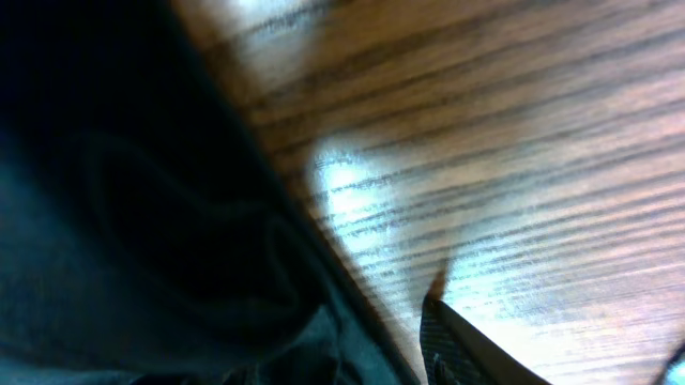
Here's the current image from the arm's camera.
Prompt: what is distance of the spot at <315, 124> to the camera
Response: About 5.9cm.

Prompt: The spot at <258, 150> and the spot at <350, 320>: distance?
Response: About 5.6cm.

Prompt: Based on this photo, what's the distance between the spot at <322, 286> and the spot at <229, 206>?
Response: About 3.2cm.

